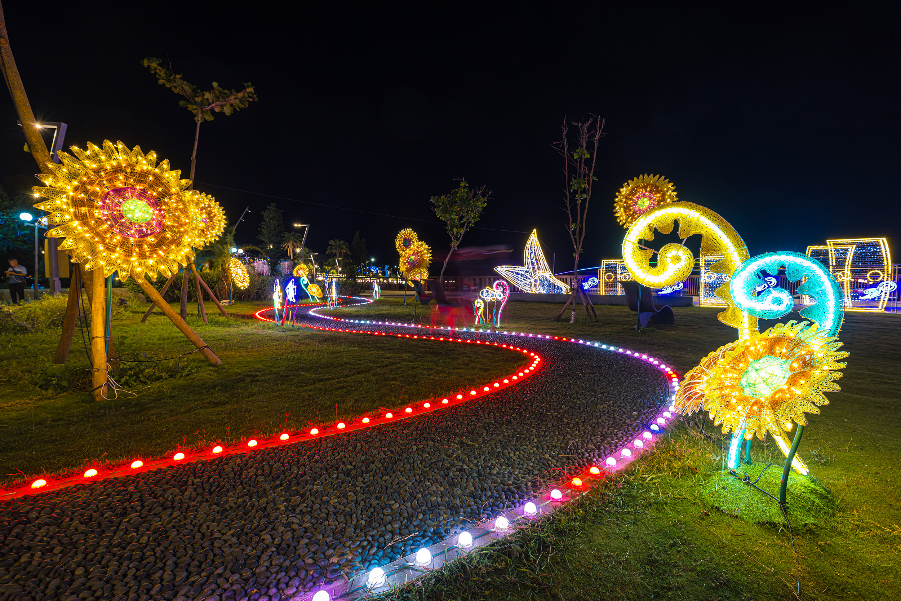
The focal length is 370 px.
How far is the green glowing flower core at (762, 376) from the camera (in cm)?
191.0
